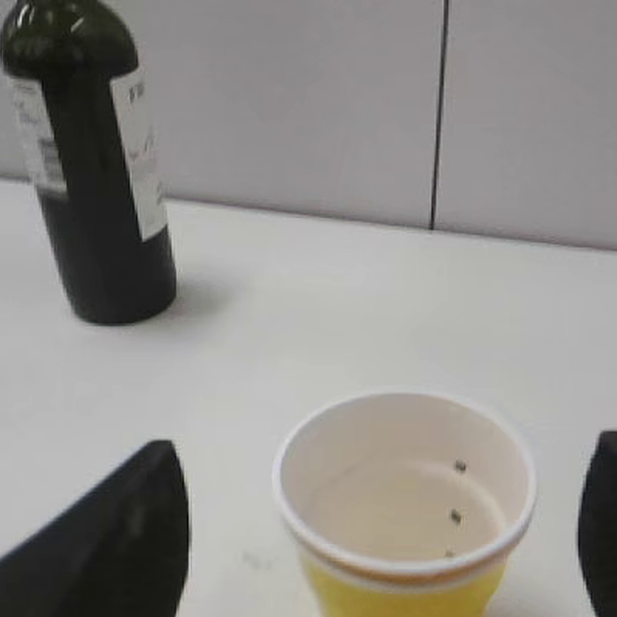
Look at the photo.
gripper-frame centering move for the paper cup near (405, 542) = right by 0.006 metres / down by 0.079 metres
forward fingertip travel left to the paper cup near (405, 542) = 0.087 metres
